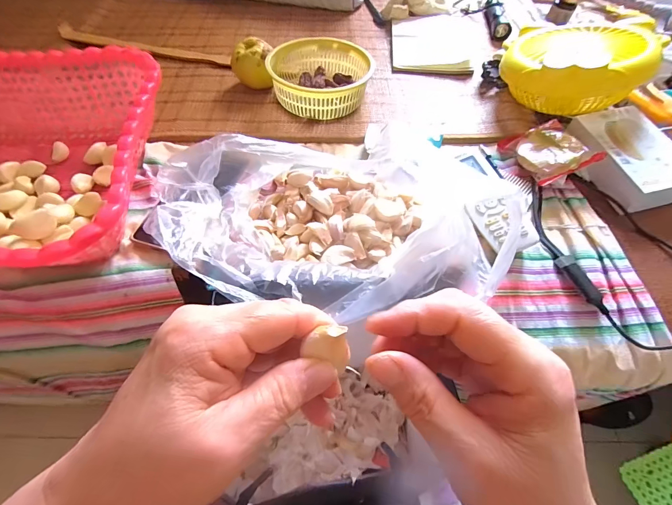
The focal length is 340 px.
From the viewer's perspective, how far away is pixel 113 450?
0.126 metres

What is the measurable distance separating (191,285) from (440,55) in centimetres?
59.1

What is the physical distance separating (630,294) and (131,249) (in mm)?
535

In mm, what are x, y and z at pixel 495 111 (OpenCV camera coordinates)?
(243, -215, 519)

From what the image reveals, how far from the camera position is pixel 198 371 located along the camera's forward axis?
0.135 meters

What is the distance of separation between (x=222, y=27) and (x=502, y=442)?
789 millimetres

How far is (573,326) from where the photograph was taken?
1.139 ft

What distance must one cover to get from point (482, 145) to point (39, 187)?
560mm

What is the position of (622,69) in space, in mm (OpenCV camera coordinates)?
(335, -213, 398)

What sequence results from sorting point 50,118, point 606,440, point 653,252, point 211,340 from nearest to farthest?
1. point 211,340
2. point 653,252
3. point 50,118
4. point 606,440

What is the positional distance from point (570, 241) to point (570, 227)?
0.019m

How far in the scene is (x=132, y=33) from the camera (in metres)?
0.647

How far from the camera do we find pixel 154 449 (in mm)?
123

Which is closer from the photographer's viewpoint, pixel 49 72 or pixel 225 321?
pixel 225 321

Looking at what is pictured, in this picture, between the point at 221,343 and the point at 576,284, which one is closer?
the point at 221,343

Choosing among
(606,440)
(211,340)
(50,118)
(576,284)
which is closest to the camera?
(211,340)

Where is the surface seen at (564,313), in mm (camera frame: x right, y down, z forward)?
(237, 64, 354)

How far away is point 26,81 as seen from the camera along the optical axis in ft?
1.399

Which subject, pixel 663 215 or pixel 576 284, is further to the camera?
pixel 663 215

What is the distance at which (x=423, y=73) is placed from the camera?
23.15 inches

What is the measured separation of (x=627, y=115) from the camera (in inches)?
17.45

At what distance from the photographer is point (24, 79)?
0.425m

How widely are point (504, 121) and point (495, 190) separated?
0.568 ft
